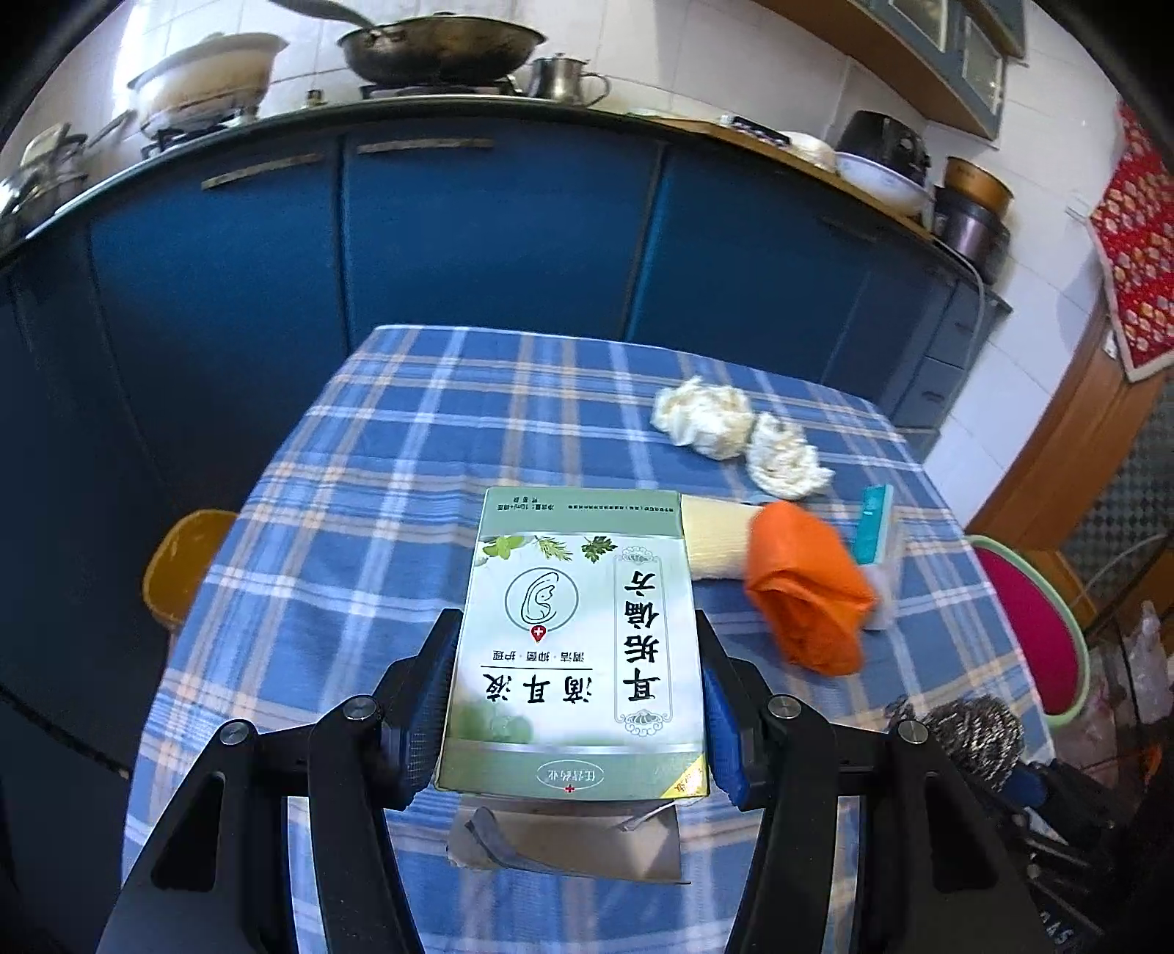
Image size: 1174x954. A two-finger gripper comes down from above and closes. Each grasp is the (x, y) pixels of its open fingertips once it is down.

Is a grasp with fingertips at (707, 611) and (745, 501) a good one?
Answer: No

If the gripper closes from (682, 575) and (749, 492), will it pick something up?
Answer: No

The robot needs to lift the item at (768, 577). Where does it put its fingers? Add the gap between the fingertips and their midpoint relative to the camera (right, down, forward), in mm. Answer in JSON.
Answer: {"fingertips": [[730, 542], [877, 617]], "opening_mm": 90, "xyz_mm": [114, 40, 200]}

